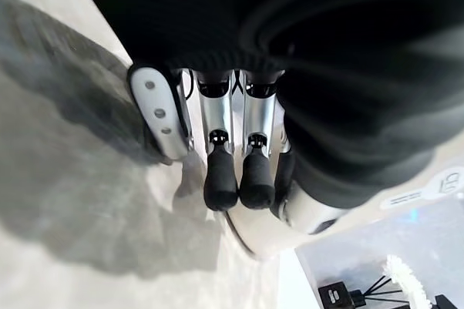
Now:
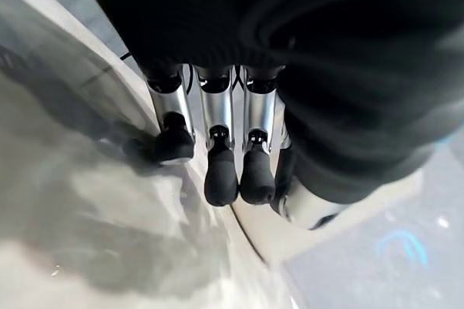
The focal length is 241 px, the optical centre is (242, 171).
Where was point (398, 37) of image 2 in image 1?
on the gripper
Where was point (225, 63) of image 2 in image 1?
on the gripper
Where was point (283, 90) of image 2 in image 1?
on the gripper
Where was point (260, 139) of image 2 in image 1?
moved
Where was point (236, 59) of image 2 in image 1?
on the gripper
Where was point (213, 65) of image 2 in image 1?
on the gripper
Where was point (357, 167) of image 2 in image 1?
on the gripper
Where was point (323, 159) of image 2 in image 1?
on the gripper
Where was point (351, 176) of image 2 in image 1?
on the gripper
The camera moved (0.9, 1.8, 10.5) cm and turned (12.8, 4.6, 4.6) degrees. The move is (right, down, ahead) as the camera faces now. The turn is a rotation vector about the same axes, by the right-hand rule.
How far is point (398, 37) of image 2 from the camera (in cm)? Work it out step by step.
In image 1: it moves with the camera, so can't triangulate
Depth by eye ≈ 4.4 cm
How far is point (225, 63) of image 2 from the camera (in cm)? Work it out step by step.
In image 1: it moves with the camera, so can't triangulate
Depth by eye ≈ 7.1 cm
